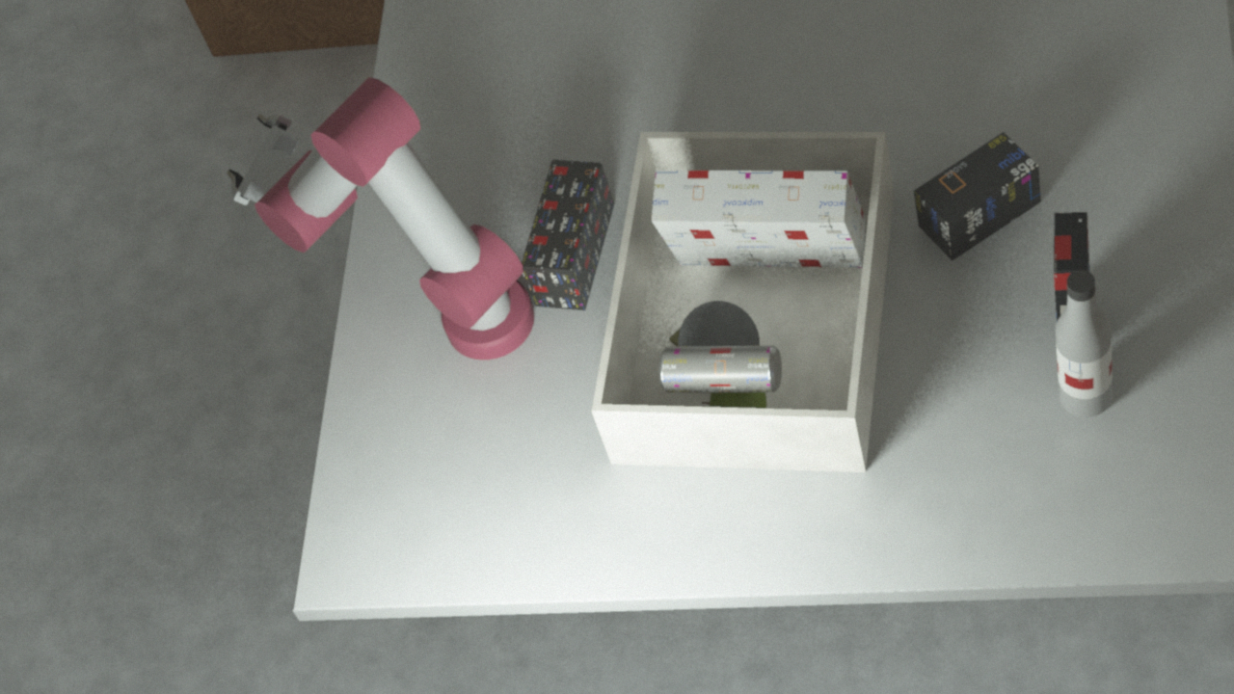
**Question:** What gripper opening do I need for the box at x=978, y=196? A rough figure will do.
**Answer:** 0.1 meters

